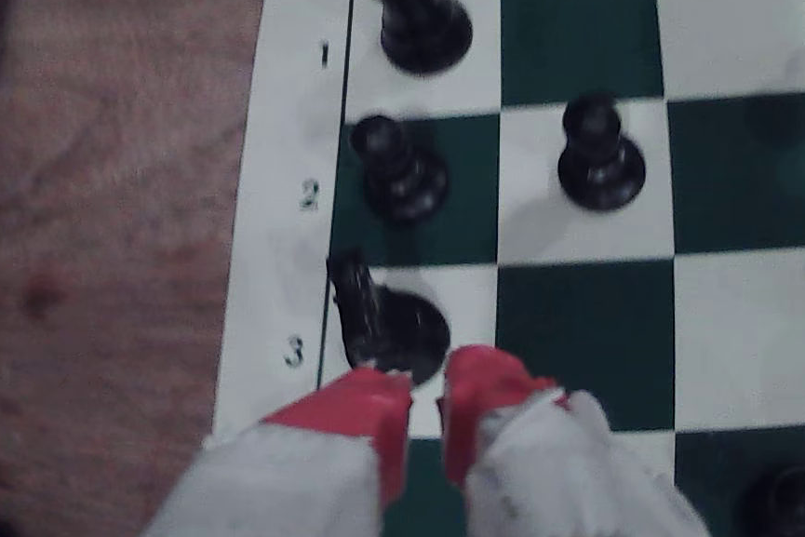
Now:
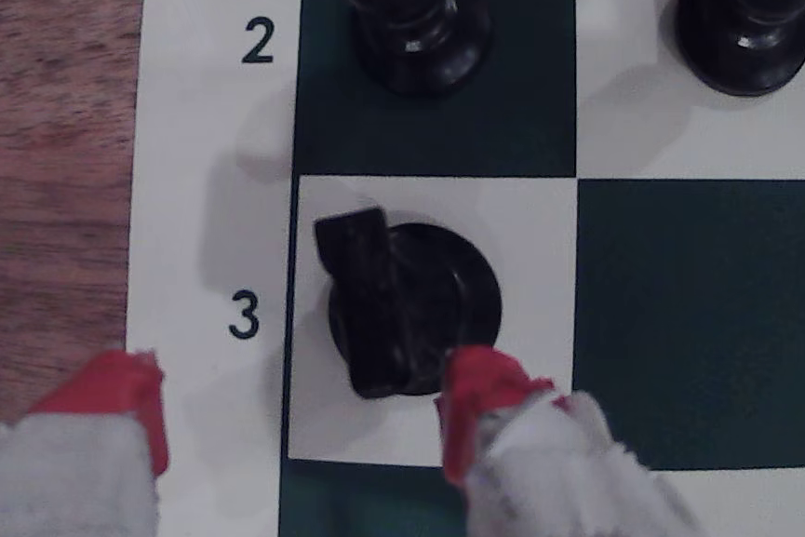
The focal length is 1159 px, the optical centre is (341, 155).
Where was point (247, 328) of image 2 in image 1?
[295, 360]
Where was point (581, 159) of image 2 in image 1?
[499, 253]
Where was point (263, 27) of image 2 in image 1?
[312, 186]
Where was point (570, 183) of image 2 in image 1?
[493, 268]
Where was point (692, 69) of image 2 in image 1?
[569, 198]
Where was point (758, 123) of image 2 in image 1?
[612, 227]
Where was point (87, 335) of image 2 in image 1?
[196, 371]
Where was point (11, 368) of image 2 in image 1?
[142, 395]
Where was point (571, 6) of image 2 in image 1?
[497, 167]
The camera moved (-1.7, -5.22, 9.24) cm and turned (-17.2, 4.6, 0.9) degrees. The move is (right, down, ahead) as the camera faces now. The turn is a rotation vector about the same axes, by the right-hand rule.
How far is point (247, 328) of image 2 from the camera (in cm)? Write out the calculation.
Same point in image 1: (295, 360)
Lens distortion: small
Corrected for the turn = (295, 360) rotated by (17.2, -4.6, -0.9) degrees = (202, 11)
Parallax in y = 11 - 328 = -317 px
Pixels from centre = 11 - 155 = -144 px
Depth = (focal length * move down - pixels from centre * move ahead) / parallax = (1159 * (-5.22) - (-144) * 9.24) / (-317) = (-6049.98 - (-1330.56)) / (-317) = -4719.42 / (-317) = 14.9 cm
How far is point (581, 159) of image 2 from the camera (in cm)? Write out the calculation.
Same point in image 1: (499, 253)
Lens distortion: small
Corrected for the turn = (499, 253) rotated by (17.2, -4.6, -0.9) degrees = (405, -101)
Parallax in y = -101 - 159 = -260 px
Pixels from centre = -101 - 155 = -256 px
Depth = (focal length * move down - pixels from centre * move ahead) / parallax = (1159 * (-5.22) - (-256) * 9.24) / (-260) = (-6049.98 - (-2365.44)) / (-260) = -3684.54 / (-260) = 14.2 cm
